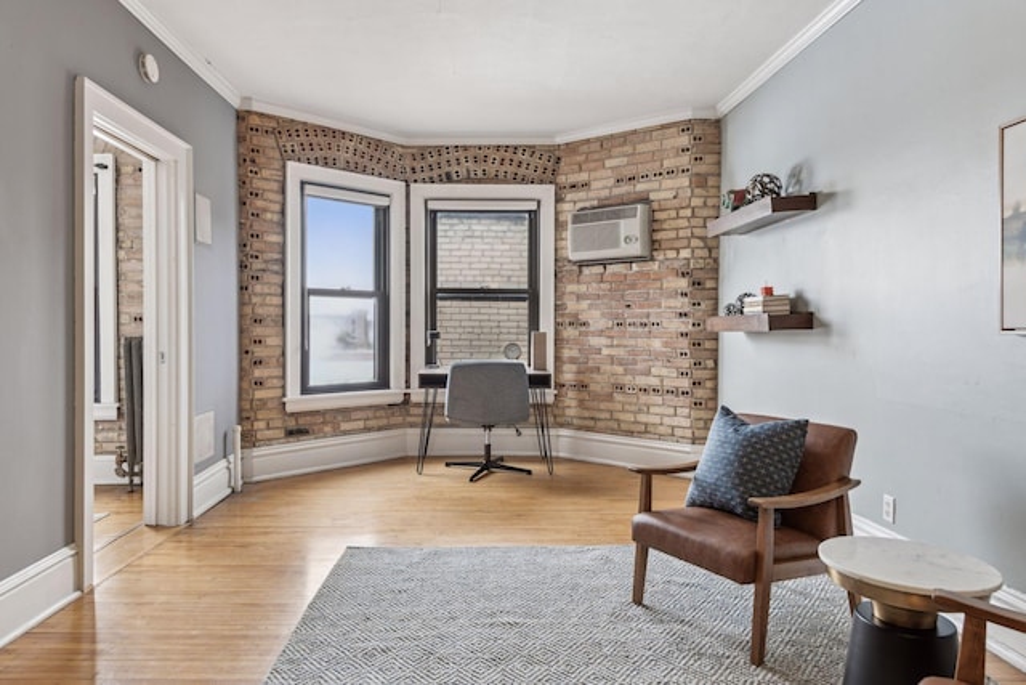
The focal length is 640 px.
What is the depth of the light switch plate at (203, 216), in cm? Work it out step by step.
Endpoints: (203, 195), (203, 244)
True size ≈ 29.7 cm
Apparent size = 244 − 195 = 49 px
Distance = focal length × true size ÷ apparent size = 640 × 29.7 ÷ 49 = 387.9 cm
